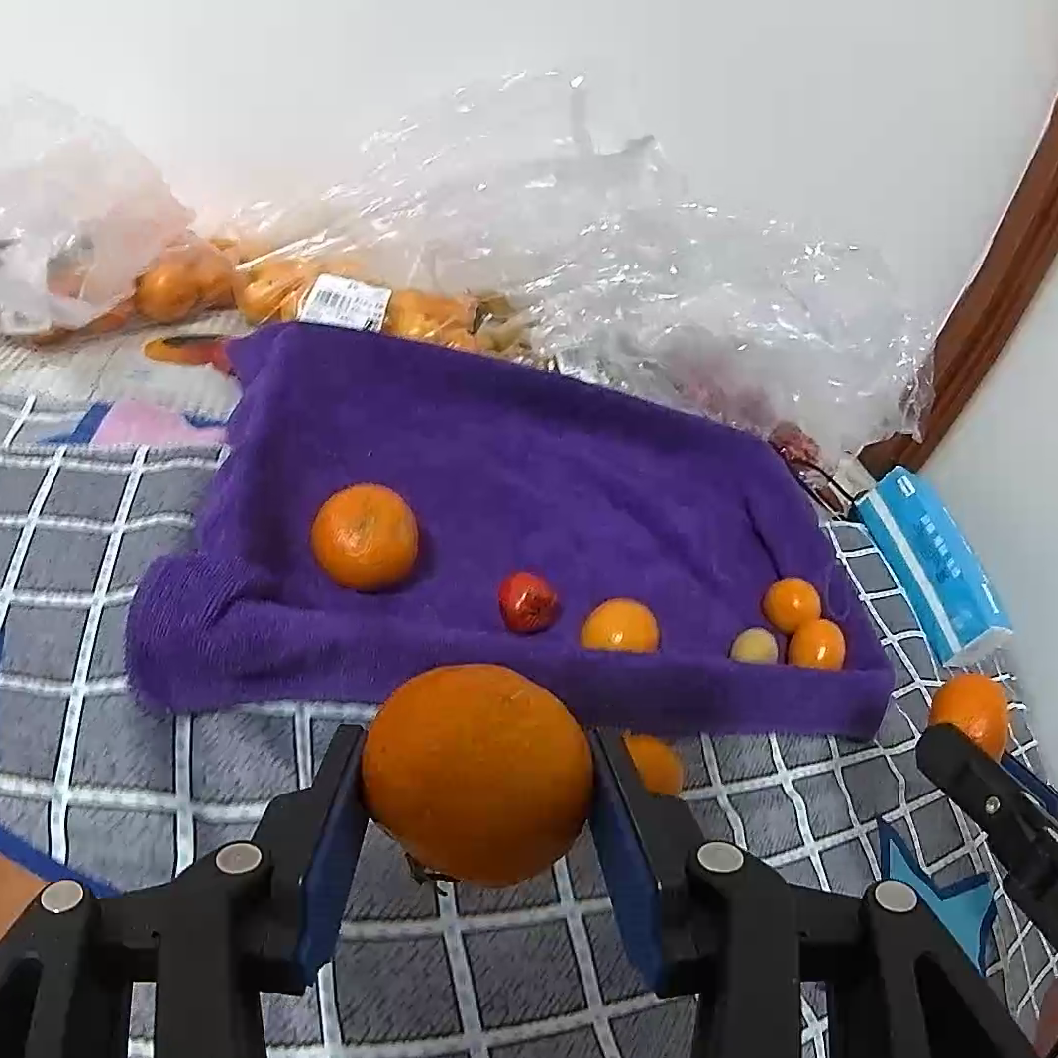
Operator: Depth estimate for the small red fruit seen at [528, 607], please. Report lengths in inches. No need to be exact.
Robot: around 9 in
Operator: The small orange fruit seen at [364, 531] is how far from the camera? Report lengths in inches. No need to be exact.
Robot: around 9 in
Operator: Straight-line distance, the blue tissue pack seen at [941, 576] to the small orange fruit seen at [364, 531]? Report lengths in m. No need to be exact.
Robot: around 0.41 m
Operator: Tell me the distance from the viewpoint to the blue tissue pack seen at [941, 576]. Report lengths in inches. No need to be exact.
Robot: around 14 in
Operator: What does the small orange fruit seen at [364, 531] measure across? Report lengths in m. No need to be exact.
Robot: around 0.04 m
